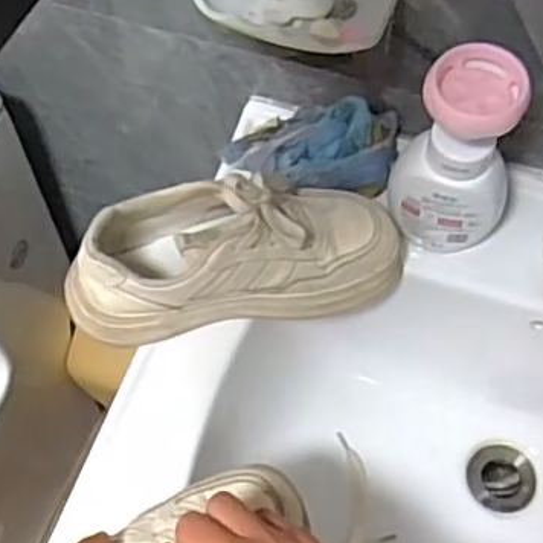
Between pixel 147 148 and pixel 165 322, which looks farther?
pixel 147 148

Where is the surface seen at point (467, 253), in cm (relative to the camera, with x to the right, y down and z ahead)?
(15.5, -1.4, 68.4)

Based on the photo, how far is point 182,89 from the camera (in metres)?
0.743

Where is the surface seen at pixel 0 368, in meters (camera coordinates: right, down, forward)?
(-0.310, 0.111, 0.966)

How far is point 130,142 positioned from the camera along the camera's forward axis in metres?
0.839

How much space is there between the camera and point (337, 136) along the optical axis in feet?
2.122

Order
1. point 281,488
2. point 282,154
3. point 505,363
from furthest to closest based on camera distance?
point 505,363 > point 282,154 > point 281,488

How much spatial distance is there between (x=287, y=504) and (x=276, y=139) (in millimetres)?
284

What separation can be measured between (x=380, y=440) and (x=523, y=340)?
151mm

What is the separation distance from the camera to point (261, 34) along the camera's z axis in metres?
0.559

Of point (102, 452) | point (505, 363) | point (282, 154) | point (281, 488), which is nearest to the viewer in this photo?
point (281, 488)

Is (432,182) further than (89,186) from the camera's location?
No

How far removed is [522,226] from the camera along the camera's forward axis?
2.211 ft

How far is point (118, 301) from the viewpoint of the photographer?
22.84 inches

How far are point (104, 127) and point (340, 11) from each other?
333 millimetres

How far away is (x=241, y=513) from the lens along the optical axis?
1.494 ft

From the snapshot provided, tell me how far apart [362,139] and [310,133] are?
0.041 metres

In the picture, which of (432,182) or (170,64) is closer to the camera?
(432,182)

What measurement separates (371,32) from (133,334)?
259 mm

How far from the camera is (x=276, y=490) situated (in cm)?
52.7

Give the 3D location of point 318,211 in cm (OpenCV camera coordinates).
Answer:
(3.3, -4.3, 61.7)

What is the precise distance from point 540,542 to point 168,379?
0.335 m

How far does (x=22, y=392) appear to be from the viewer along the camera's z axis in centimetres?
100.9
